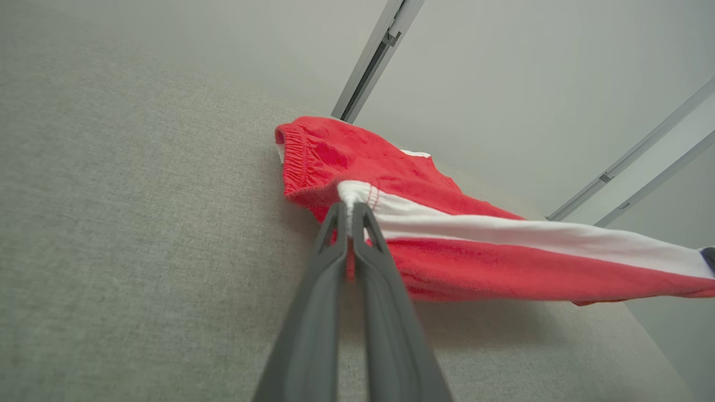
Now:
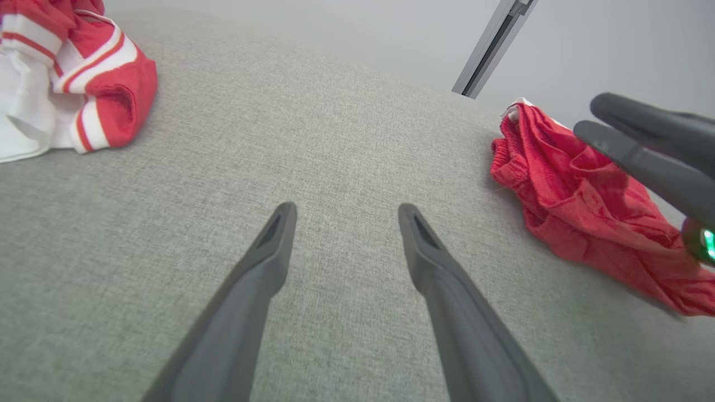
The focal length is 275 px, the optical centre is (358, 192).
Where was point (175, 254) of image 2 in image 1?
out of view
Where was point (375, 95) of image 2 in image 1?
[226, 116]
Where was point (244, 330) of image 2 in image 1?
on the gripper
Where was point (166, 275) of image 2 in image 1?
out of view
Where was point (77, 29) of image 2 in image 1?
out of view
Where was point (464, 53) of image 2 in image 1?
[345, 73]
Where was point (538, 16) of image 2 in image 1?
[408, 46]
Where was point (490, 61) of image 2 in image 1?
[369, 83]
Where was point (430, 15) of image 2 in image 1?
[310, 32]
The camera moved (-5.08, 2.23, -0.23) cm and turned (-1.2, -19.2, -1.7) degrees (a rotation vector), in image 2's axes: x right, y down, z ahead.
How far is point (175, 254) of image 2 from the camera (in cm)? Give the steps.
Same point in image 1: out of view, so can't triangulate
Estimated depth ≈ 12.9 cm
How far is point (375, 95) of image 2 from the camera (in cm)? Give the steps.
Same point in image 1: (226, 116)
Lens distortion: small
With the camera's turn undone = (226, 116) rotated by (1.2, 19.2, 1.7) degrees = (329, 115)
Parallax in x = 329 - 375 = -46 px
Pixels from centre = 329 - 358 = -29 px
Depth = (focal length · move right - pixels from centre · move ahead) / parallax = (275 · (-5.08) - (-29) · (-0.23)) / (-46) = (-1397 - 6.67) / (-46) = -1403.67 / (-46) = 30.5 cm
